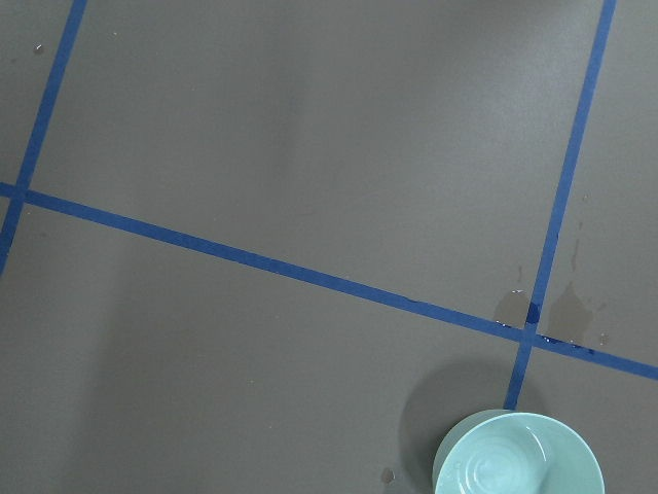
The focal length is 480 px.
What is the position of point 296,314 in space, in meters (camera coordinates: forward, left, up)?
(0.363, 0.025, -0.050)

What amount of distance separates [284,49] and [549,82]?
0.687 feet

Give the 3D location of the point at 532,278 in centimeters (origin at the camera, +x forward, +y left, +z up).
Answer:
(37.1, -15.8, -2.3)

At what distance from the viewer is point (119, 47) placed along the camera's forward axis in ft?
1.18

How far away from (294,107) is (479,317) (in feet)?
0.71

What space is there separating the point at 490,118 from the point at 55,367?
382 mm

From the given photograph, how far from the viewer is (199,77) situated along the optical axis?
363mm

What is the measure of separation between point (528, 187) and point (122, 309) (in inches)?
12.78

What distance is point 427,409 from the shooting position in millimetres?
365

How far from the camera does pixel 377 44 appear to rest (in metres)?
0.37

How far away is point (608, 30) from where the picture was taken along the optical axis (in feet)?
1.24

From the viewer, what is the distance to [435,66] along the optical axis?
0.37 meters

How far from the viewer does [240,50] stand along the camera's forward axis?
0.36 m

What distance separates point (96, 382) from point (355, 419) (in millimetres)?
196

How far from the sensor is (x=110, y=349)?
1.170 ft

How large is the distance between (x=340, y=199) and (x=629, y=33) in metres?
0.27

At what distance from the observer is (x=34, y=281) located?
1.164 feet

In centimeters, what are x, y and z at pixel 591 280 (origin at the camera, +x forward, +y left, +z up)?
(37.3, -20.6, -2.5)
